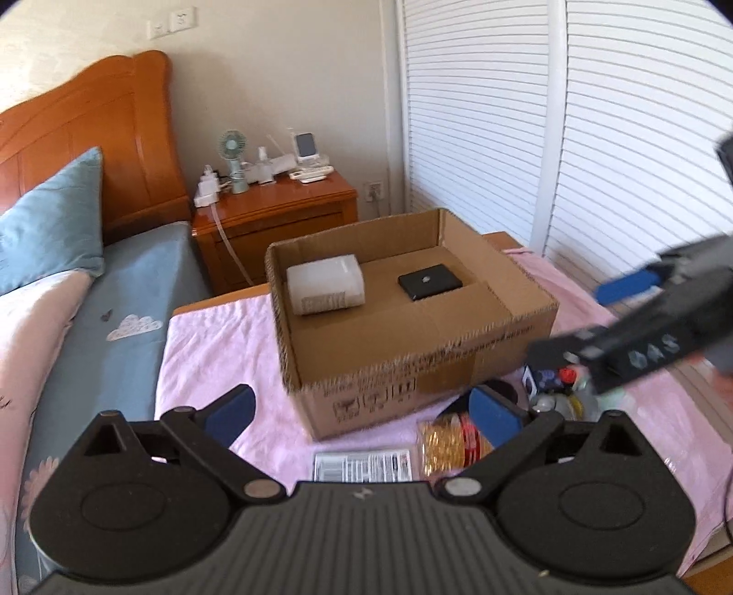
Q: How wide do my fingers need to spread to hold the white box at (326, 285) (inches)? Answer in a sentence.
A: From the image, the width of the white box at (326, 285) is estimated at 3.3in.
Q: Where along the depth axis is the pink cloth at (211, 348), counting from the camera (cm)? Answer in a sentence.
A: The distance from the camera to the pink cloth at (211, 348) is 37.9cm.
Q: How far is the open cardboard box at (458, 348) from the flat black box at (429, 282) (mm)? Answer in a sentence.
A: The 3D distance between the open cardboard box at (458, 348) and the flat black box at (429, 282) comes to 161mm.
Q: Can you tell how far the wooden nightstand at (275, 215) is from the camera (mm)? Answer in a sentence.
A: The range from the camera to the wooden nightstand at (275, 215) is 879mm.
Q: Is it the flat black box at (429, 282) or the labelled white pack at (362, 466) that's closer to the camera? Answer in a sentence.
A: Out of the flat black box at (429, 282) and the labelled white pack at (362, 466), closest to the camera is the labelled white pack.
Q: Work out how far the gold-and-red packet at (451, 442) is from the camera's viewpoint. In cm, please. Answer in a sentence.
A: The gold-and-red packet at (451, 442) has a depth from the camera of 23.2cm.
